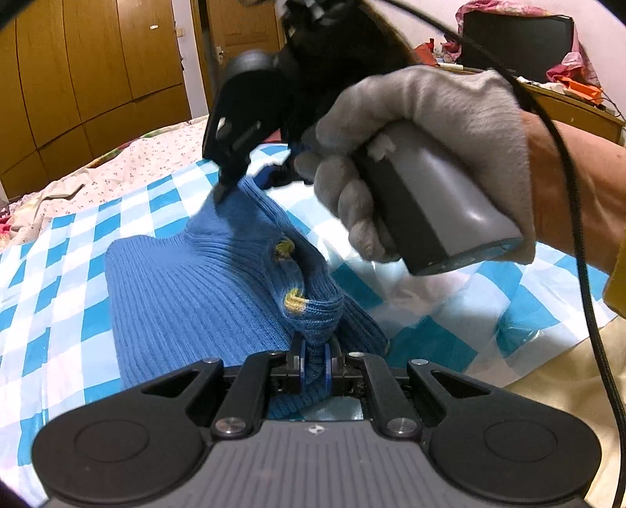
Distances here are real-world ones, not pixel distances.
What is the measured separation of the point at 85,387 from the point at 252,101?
262 mm

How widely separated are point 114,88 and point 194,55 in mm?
934

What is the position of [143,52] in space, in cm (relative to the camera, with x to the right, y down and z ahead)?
(-124.9, -158.7, 138.8)

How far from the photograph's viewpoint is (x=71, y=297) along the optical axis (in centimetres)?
27.2

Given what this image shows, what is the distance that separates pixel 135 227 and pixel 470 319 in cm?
44.6

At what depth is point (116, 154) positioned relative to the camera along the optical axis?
2.868 ft

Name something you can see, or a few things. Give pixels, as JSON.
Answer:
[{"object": "blue-and-white checked sheet", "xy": [50, 312]}, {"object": "blue knit sweater", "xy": [187, 288]}]

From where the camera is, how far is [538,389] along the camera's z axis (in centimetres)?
10.8

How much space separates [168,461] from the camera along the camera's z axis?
0.043m

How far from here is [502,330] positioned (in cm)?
14.7

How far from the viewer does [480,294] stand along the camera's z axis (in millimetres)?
183

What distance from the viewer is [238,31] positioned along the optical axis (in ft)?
6.426

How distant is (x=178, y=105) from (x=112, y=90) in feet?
1.868

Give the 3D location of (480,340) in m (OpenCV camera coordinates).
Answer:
(0.099, 0.042, 0.152)

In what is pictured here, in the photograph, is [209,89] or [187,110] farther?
[209,89]

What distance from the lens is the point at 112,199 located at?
1.685 feet

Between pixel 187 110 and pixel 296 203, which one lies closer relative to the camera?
pixel 296 203

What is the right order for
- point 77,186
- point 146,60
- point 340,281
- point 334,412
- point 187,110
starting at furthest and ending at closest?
1. point 187,110
2. point 146,60
3. point 77,186
4. point 340,281
5. point 334,412
